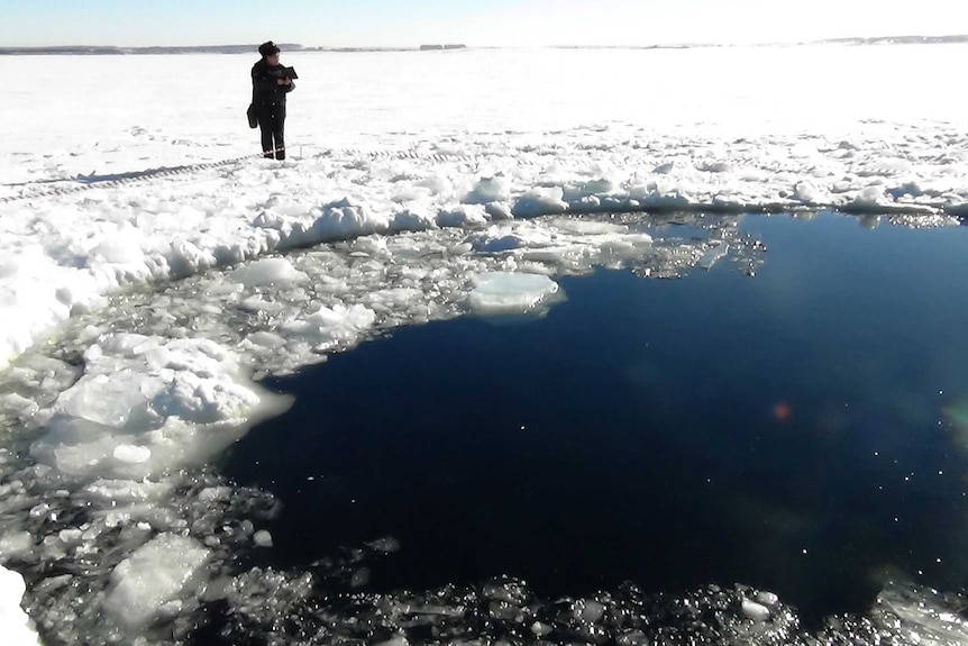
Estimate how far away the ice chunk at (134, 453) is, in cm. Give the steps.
Opposite edges: (112, 452), (150, 456)
Real size ≈ 17.8 cm
Size in the image = √((150 − 112)² + (456 − 452)²) = 38 px
Focal length ≈ 740 px
Depth = focal length × real size ÷ size in the image = 740 × 17.8 ÷ 38 = 346.6 cm
